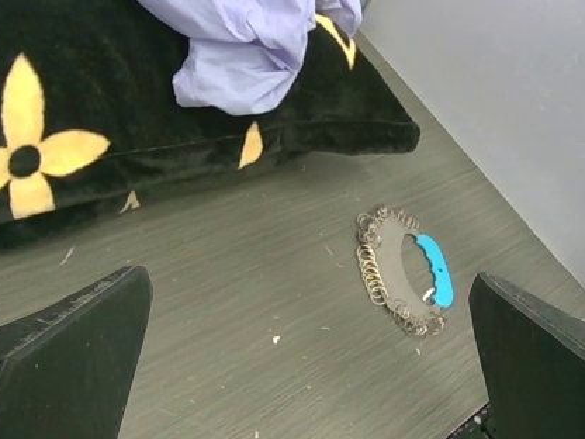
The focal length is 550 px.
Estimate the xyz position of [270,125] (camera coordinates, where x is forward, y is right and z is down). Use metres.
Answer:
(0.634, -0.024, -0.107)

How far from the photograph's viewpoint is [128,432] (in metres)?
0.52

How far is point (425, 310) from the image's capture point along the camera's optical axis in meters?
0.72

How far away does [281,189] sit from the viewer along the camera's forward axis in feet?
2.49

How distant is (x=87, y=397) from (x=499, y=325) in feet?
0.29

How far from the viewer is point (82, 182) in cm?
51.1

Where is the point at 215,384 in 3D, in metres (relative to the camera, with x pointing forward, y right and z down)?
(0.569, -0.078, 0.169)

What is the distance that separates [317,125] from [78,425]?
58.6 cm

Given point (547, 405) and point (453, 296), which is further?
point (453, 296)

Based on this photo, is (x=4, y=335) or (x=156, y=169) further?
(x=156, y=169)

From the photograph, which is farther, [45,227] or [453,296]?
[453,296]

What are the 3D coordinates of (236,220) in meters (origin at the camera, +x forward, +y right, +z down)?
(0.702, -0.069, 0.001)

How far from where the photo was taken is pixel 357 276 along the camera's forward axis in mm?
717

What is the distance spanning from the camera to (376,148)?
71.0 centimetres

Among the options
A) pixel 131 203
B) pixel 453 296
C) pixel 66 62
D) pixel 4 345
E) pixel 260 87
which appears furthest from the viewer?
pixel 453 296

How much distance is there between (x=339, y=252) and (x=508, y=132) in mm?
431

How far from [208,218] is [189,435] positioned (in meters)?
0.26

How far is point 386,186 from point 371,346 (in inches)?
10.81

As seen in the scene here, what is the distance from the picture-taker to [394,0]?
1.05 metres

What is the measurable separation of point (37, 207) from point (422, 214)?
1.764 ft

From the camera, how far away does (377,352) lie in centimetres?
65.9

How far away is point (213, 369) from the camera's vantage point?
57.8cm

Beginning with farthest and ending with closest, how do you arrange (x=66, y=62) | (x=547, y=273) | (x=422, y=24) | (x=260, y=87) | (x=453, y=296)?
(x=422, y=24) → (x=547, y=273) → (x=453, y=296) → (x=260, y=87) → (x=66, y=62)
